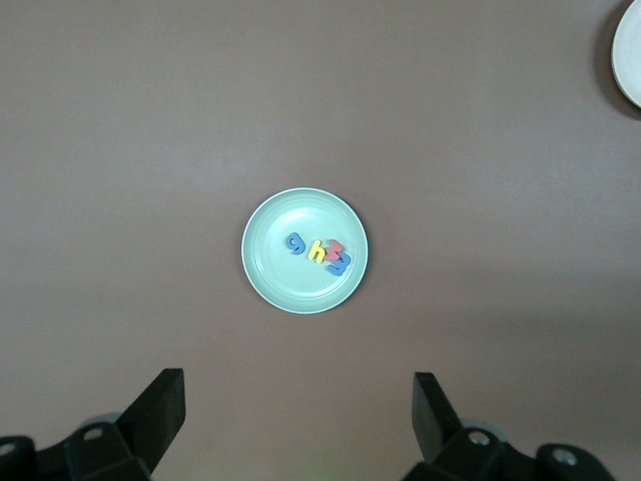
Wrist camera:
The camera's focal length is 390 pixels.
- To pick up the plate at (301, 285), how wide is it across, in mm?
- That'd be about 199 millimeters.
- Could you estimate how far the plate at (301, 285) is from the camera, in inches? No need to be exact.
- Around 25 inches.
